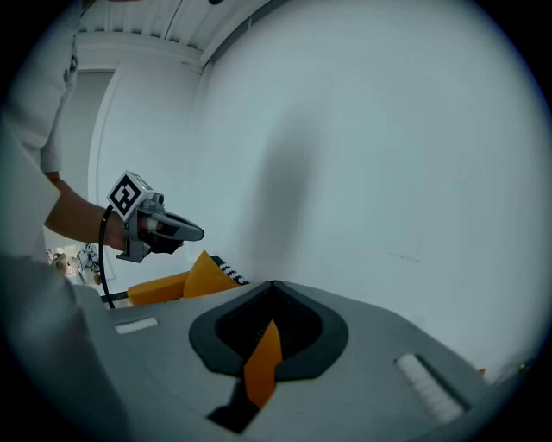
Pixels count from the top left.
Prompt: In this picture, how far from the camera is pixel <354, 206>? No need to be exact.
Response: Estimated at 0.34 m.

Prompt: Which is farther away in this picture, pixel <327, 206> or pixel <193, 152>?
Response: Farther: pixel <193, 152>

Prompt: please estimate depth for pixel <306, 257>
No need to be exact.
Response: Around 0.45 m.

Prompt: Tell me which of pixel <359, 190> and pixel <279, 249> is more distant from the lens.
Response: Farther: pixel <279, 249>

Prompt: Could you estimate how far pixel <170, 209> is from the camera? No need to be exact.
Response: Its depth is about 1.15 m.

